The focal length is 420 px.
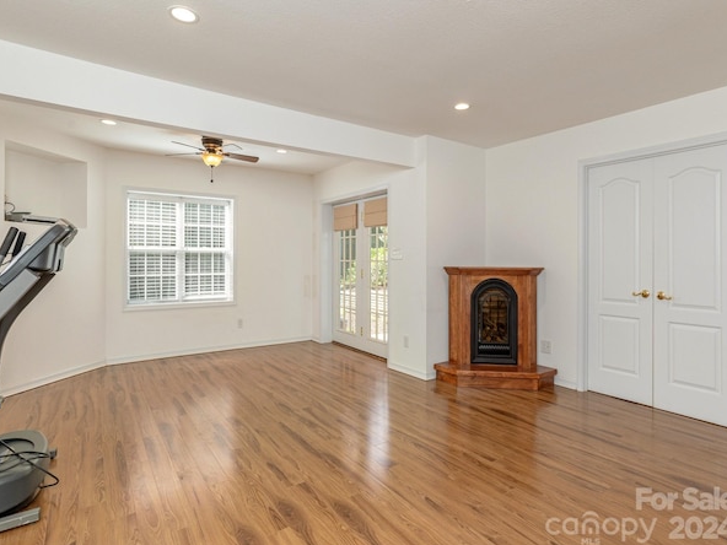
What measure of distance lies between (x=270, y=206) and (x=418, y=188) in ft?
8.63

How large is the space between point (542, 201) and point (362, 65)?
2.61 m

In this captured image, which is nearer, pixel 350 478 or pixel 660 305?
pixel 350 478

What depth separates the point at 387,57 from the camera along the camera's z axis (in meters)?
2.75

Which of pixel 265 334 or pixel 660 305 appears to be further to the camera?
pixel 265 334

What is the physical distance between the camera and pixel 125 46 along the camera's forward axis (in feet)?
8.66

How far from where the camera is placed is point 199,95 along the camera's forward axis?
3.33 meters

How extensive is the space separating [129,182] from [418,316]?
3926mm

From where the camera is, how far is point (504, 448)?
9.55ft

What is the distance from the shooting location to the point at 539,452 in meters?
2.85

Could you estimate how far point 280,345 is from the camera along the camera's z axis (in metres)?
6.38

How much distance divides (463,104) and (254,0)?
6.68 ft

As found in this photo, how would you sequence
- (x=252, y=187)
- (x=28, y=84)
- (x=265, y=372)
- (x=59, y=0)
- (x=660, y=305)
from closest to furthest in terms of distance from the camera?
(x=59, y=0)
(x=28, y=84)
(x=660, y=305)
(x=265, y=372)
(x=252, y=187)

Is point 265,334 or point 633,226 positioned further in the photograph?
point 265,334

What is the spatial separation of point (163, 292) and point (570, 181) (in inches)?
203

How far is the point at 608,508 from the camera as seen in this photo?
87.4 inches

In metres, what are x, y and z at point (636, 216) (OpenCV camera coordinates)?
(2.48, -0.51, 3.79)

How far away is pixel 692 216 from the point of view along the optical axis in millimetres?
3431

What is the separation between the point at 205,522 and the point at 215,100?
9.68 feet

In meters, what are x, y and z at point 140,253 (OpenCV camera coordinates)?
(-2.89, -0.25, 5.52)

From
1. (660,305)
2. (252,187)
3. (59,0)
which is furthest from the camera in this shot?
(252,187)

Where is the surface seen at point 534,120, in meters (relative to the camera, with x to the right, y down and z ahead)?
(1.65, -1.47, 4.02)

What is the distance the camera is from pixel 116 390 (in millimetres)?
4191
